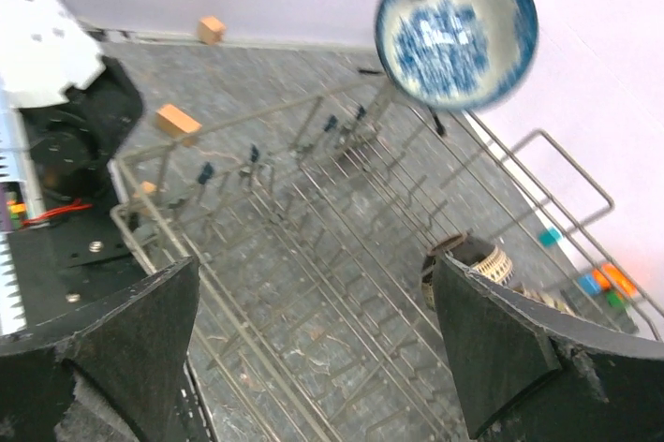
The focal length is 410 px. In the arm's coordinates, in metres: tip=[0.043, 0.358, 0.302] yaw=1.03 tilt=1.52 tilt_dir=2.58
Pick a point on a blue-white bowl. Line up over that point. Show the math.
Blue-white bowl: pixel (455, 38)
Going straight down, the gripper lands at: (189, 409)
Gap right in the image ≈ 0.122 m
Gap up in the image ≈ 0.240 m
Image right, in the arm's axes = (cos(yaw), sin(yaw)) = (cos(1.03), sin(1.03)) = (0.515, 0.857)
Image up, in the arm's axes = (-sin(yaw), cos(yaw)) = (-0.857, 0.515)
Move = gap right * image right + gap up * image up = 0.122 * (0.515, 0.857) + 0.240 * (-0.857, 0.515) = (-0.143, 0.228) m
Goal = tip + move = (0.043, 0.358) + (-0.143, 0.228) = (-0.100, 0.586) m
Distance to move = sqrt((-0.143)^2 + 0.228^2) = 0.269 m
Lined up to begin with (within 0.02 m)? 0.269 >= 0.02, so no
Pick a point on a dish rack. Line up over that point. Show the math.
Dish rack: pixel (312, 193)
Going straight down, the gripper lands at: (189, 409)
Gap right in the image ≈ 0.114 m
Gap up in the image ≈ 0.289 m
Image right, in the arm's axes = (cos(yaw), sin(yaw)) = (cos(1.03), sin(1.03)) = (0.515, 0.857)
Image up, in the arm's axes = (-sin(yaw), cos(yaw)) = (-0.857, 0.515)
Move = gap right * image right + gap up * image up = 0.114 * (0.515, 0.857) + 0.289 * (-0.857, 0.515) = (-0.189, 0.247) m
Goal = tip + move = (0.043, 0.358) + (-0.189, 0.247) = (-0.146, 0.605) m
Distance to move = sqrt((-0.189)^2 + 0.247^2) = 0.311 m
Lined up to begin with (within 0.02 m)? 0.311 >= 0.02, so no
